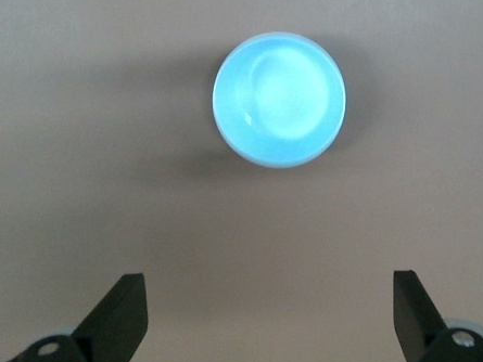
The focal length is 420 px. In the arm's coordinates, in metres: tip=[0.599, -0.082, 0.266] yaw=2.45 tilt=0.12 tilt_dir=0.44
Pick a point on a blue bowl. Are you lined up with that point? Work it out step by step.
Blue bowl: pixel (278, 99)
Where the gripper would land: (298, 126)
Error right in the image ≈ -0.020 m
Error up in the image ≈ 0.027 m
Image right, in the arm's axes = (cos(yaw), sin(yaw)) = (cos(2.45), sin(2.45)) = (-0.770, 0.638)
Image up, in the arm's axes = (-sin(yaw), cos(yaw)) = (-0.638, -0.770)
Move = error right × image right + error up × image up = -0.020 × (-0.770, 0.638) + 0.027 × (-0.638, -0.770) = (-0.002, -0.034) m
New position = tip + move = (0.599, -0.082) + (-0.002, -0.034) = (0.597, -0.116) m
Distance to move = √((-0.002)² + (-0.034)²) = 0.034 m
Lined up (within 0.02 m)? 0.034 ≥ 0.02, so no
